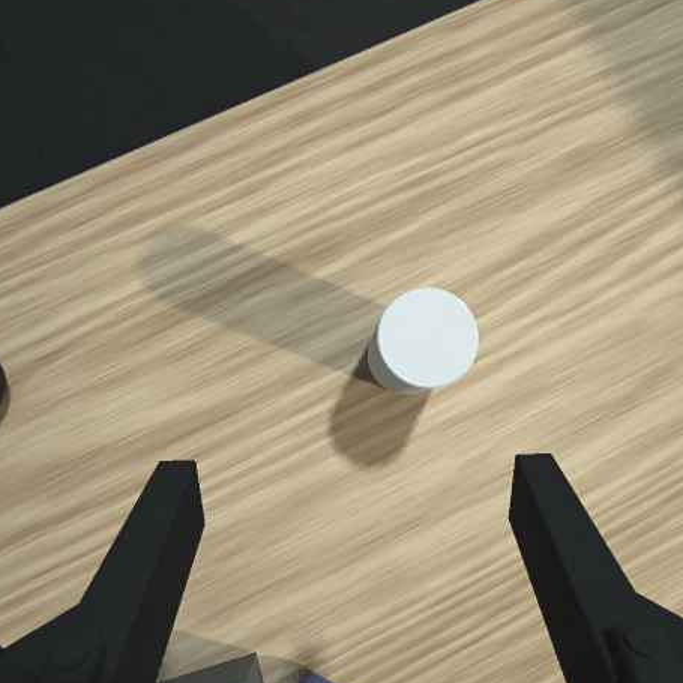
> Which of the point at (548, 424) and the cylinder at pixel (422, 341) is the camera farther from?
the point at (548, 424)
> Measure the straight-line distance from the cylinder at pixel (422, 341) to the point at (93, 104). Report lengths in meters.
~1.088m
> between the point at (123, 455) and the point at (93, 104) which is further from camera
the point at (93, 104)
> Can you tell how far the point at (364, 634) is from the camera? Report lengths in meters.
~0.312m
